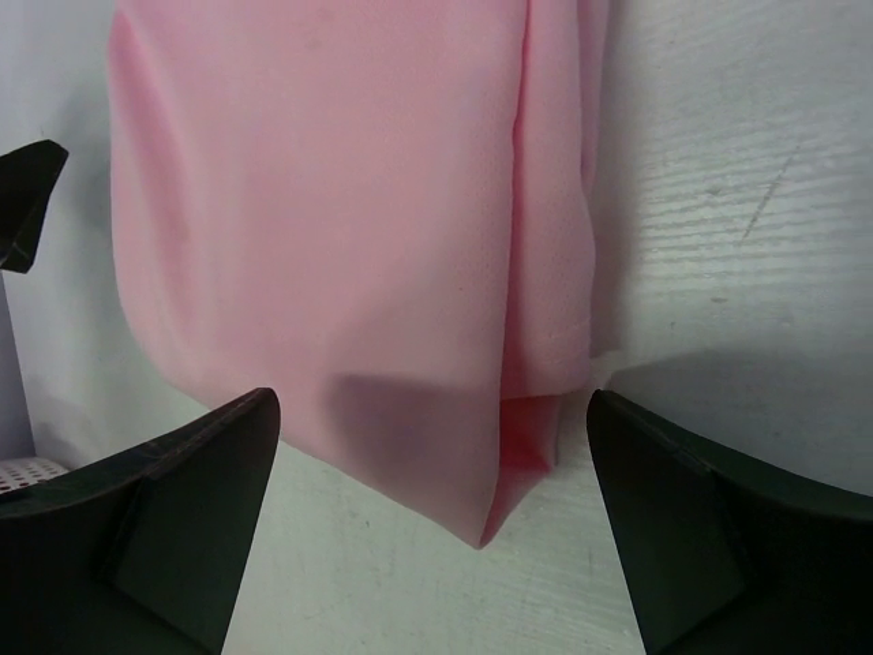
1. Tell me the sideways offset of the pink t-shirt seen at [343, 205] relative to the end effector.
Left: 0.025 m.
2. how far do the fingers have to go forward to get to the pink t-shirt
0.053 m.
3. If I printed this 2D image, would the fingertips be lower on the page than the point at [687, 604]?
No.
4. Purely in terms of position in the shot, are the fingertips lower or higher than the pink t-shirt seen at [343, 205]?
Lower.
